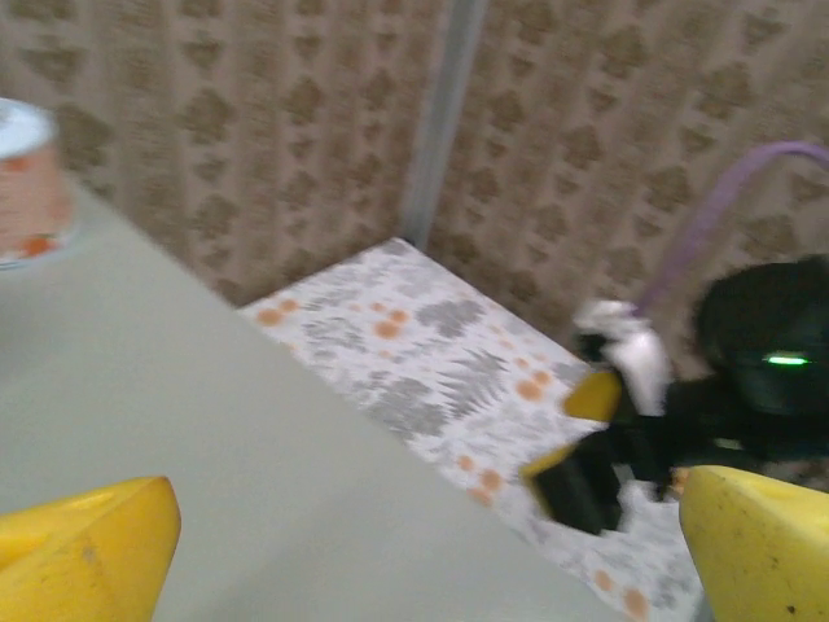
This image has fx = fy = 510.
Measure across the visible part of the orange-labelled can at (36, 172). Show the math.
True span ≈ 8.2 cm
Edge pixels: (36, 106), (36, 255)
Span in pixels = 255 − 106 = 149 px
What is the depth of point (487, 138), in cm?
86.0
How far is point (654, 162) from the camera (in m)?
0.701
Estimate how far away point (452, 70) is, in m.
0.833
